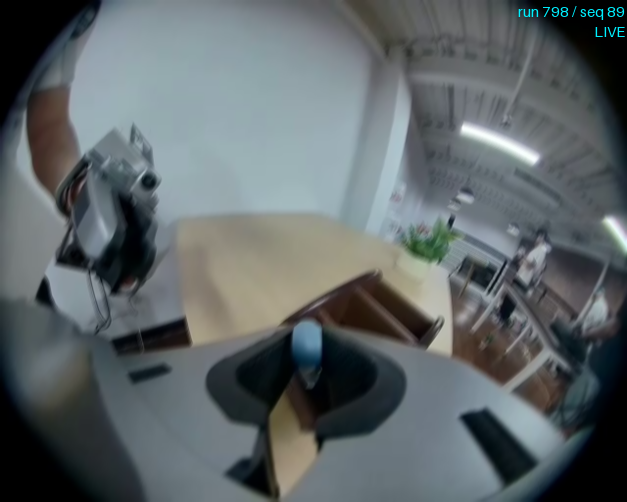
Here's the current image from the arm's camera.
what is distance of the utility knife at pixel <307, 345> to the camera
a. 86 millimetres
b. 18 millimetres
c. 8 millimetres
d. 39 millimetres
a
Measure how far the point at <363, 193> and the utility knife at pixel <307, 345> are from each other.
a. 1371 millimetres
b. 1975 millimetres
a
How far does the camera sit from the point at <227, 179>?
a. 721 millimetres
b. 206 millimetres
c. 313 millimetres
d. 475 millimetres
a
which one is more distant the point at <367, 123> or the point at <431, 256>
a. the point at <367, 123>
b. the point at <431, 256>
a
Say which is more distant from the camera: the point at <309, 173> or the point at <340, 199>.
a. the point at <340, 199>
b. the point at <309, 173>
a
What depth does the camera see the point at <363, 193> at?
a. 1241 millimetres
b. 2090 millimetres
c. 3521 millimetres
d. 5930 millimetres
a
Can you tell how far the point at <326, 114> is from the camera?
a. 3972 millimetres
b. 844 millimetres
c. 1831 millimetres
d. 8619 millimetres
b
